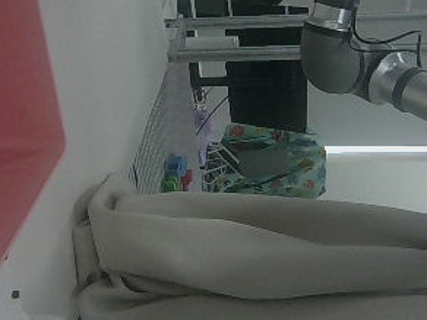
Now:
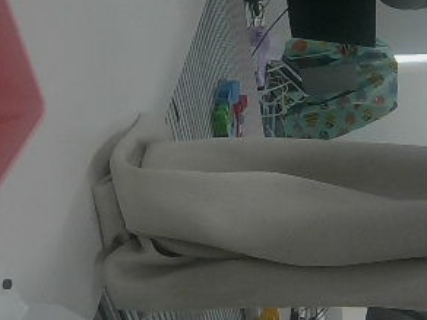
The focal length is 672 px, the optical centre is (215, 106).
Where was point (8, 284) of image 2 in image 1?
[16, 294]
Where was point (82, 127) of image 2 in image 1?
[68, 177]
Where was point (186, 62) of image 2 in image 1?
[144, 133]
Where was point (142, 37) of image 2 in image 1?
[113, 107]
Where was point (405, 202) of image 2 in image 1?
[334, 246]
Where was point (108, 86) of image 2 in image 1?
[88, 146]
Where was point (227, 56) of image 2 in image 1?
[176, 132]
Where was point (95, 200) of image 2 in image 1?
[74, 241]
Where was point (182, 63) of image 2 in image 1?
[141, 134]
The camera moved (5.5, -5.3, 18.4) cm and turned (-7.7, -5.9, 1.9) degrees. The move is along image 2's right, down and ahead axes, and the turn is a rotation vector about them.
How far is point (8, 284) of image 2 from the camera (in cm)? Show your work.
Match in image 1: (16, 294)
Lens distortion: small
Corrected for the turn = (16, 294) rotated by (7.7, 5.9, -1.9) degrees = (98, 201)
Shift in x = 98 - 8 = 90 px
Pixels from centre = 98 - 215 = -117 px
Depth = (focal length * move right - pixels from centre * move ahead) / shift = (672 * 5.5 - (-117) * 18.4) / 90 = (3696 - (-2152.8)) / 90 = 5848.8 / 90 = 65.0 cm
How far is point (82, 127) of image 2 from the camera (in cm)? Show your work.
Match in image 1: (68, 177)
Lens distortion: small
Corrected for the turn = (68, 177) rotated by (7.7, 5.9, -1.9) degrees = (141, 90)
Shift in x = 141 - 82 = 59 px
Pixels from centre = 141 - 215 = -74 px
Depth = (focal length * move right - pixels from centre * move ahead) / shift = (672 * 5.5 - (-74) * 18.4) / 59 = (3696 - (-1361.6)) / 59 = 5057.6 / 59 = 85.7 cm
